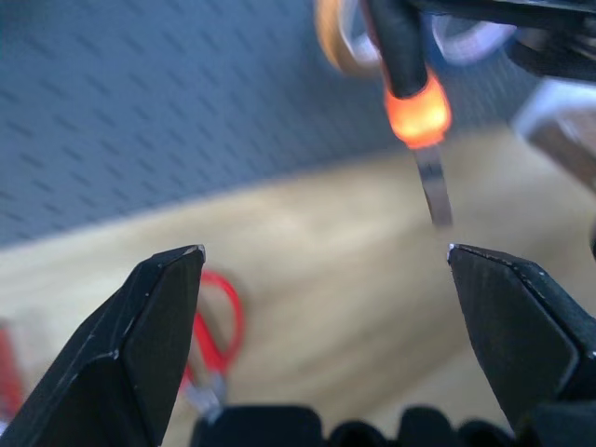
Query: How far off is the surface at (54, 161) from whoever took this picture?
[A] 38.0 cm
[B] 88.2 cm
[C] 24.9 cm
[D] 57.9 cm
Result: [C] 24.9 cm
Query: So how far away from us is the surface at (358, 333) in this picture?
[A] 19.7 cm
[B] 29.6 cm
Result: [B] 29.6 cm
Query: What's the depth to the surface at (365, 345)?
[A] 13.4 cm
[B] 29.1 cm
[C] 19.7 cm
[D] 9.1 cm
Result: [B] 29.1 cm
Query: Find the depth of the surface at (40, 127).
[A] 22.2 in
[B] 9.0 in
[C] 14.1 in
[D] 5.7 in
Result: [B] 9.0 in
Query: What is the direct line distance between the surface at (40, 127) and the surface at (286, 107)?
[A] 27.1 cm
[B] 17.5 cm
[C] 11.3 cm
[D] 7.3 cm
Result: [B] 17.5 cm
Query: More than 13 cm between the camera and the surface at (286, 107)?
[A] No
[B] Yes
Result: [B] Yes
